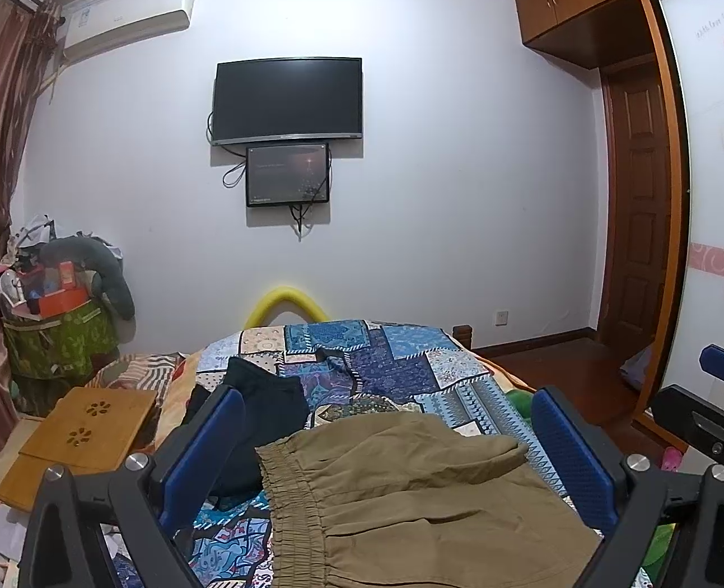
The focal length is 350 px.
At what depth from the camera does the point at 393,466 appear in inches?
17.44

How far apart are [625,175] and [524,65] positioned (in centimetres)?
98.6

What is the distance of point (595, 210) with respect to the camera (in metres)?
1.992

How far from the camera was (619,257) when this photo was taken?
1861mm

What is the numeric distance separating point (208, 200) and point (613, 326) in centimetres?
265.6

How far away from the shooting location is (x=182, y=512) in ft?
0.214

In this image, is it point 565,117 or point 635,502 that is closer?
point 635,502

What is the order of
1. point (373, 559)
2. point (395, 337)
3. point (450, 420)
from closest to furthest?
point (373, 559) < point (450, 420) < point (395, 337)

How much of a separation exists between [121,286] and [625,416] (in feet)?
8.449

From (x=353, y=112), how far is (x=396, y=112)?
9.66 inches

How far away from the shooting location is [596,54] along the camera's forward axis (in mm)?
1423

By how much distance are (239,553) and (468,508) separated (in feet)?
0.932

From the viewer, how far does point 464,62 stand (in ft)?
5.183

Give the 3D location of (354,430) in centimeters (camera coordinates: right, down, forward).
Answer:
(-1.5, 23.4, 55.7)

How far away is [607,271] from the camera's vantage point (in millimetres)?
1983

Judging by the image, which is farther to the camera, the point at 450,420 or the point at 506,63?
the point at 506,63

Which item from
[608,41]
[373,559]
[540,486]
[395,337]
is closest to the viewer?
[373,559]

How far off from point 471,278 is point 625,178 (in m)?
1.315

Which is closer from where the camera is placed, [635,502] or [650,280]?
[635,502]

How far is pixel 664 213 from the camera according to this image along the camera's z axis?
1412mm

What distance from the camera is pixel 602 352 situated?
1943 millimetres

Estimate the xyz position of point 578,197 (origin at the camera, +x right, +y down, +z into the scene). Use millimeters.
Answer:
(1463, -657, 1938)

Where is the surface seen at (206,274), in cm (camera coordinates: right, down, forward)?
(-79.0, -9.6, 162.2)
